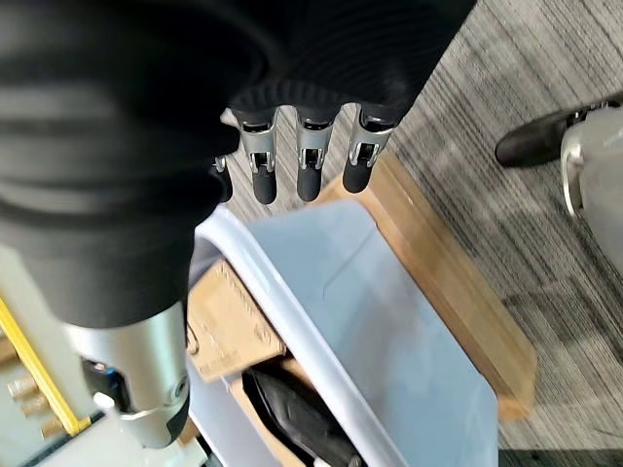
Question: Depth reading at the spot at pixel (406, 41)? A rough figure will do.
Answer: 0.06 metres

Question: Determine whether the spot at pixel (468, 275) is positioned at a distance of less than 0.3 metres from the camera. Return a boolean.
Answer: false

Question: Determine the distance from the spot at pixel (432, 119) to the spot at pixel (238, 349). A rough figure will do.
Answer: 0.49 metres

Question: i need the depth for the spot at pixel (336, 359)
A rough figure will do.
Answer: 0.26 metres

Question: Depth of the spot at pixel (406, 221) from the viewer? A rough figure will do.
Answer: 0.48 metres

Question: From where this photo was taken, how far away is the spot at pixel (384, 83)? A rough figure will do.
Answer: 0.07 metres

